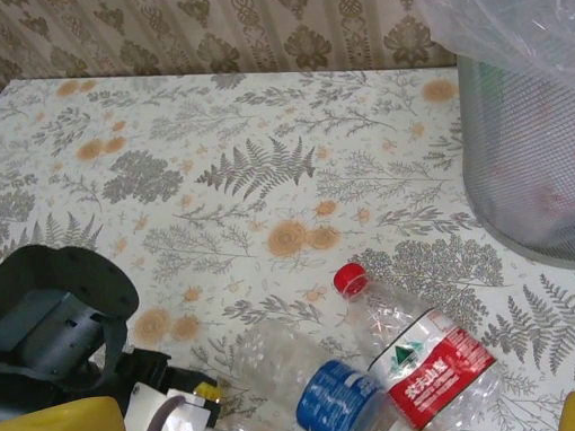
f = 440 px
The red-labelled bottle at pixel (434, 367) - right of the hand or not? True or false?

true

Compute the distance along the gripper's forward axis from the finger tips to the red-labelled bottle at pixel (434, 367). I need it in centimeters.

Along the tool axis, the red-labelled bottle at pixel (434, 367) sits beyond the tool tip by 20.8 cm.

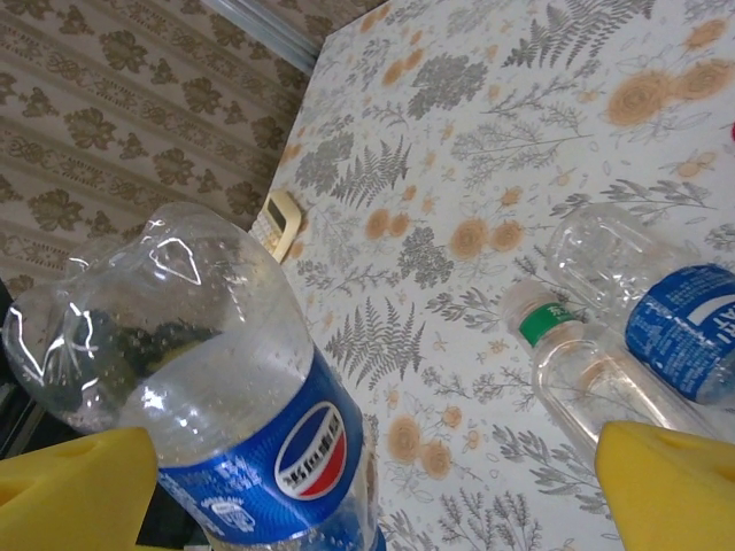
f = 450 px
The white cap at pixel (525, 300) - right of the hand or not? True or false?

true

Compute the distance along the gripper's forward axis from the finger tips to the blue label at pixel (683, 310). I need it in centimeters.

Along the tool axis, the blue label at pixel (683, 310) sits beyond the tool tip by 11.9 cm.

